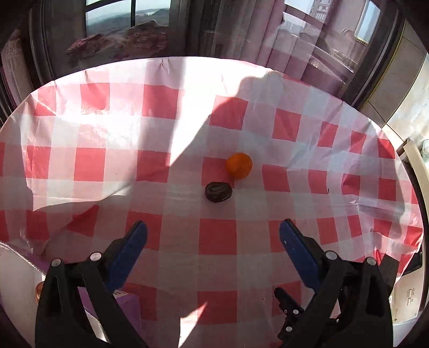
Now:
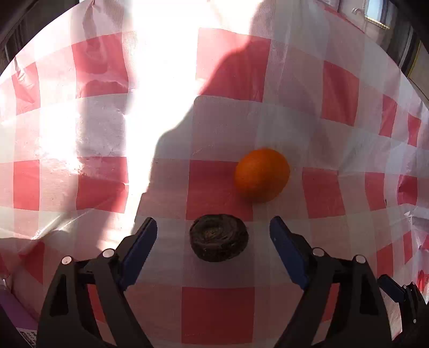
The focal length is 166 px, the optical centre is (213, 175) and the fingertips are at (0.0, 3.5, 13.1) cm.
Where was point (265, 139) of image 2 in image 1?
[241, 148]
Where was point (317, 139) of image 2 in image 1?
[270, 149]
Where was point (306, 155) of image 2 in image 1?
[264, 157]
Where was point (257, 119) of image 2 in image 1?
[238, 138]
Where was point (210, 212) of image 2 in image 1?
[213, 181]
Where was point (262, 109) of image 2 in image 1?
[241, 133]
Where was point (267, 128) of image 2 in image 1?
[242, 143]
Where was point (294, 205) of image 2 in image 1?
[256, 182]
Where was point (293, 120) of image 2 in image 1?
[256, 139]
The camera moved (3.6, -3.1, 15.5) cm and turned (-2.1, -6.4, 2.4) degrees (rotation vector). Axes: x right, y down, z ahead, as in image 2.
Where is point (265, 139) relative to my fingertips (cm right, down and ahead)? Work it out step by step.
Match in image 1: (241, 148)
Lens distortion: small
Without the rotation = (241, 148) rotated by (2.1, 6.4, -2.4) degrees = (259, 139)
Parallax in x = 259 - 265 = -6 px, too small to triangulate
Estimated depth: about 16.0 cm
Right of the camera: about 5.2 cm
Down from the camera: about -3.7 cm
Offset = (right, down, depth) - fingertips = (5.2, -3.7, 16.0) - (0.0, 3.5, 13.1) = (5.2, -7.2, 2.9) cm
Is that point where the fingertips would close? no
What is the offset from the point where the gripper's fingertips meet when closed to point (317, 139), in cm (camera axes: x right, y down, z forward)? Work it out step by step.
Match in image 1: (270, 149)
Lens distortion: too large to triangulate
Estimated depth: about 16.0 cm
Right of the camera: about 11.8 cm
Down from the camera: about -4.1 cm
Offset = (right, down, depth) - fingertips = (11.8, -4.1, 16.0) - (0.0, 3.5, 13.1) = (11.8, -7.6, 2.9) cm
Is that point where the fingertips would close? no
